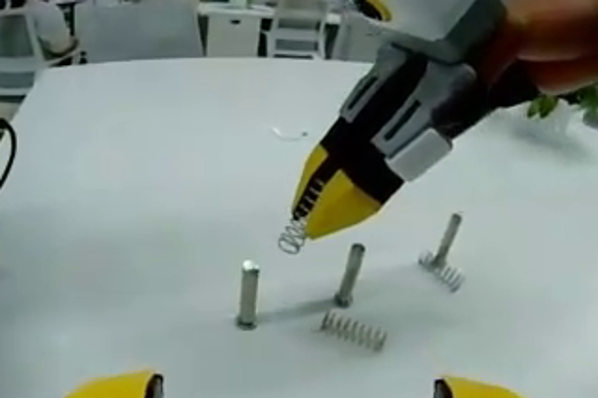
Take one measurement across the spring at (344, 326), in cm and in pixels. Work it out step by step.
True size ≈ 5.2 cm
Opposite edges: (322, 319), (384, 341)
Size in the image = √((384 - 322)² + (341 - 319)²) = 66 px
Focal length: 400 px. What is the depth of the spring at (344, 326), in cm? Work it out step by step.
Distance = focal length × true size / size in the image = 400 × 5.2 / 66 = 31.5 cm
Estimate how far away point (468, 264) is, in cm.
39.2
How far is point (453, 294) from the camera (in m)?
0.349
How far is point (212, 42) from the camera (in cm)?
276.3
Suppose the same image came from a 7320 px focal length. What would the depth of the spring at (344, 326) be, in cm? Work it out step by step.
Distance = focal length × true size / size in the image = 7320 × 5.2 / 66 = 576.7 cm
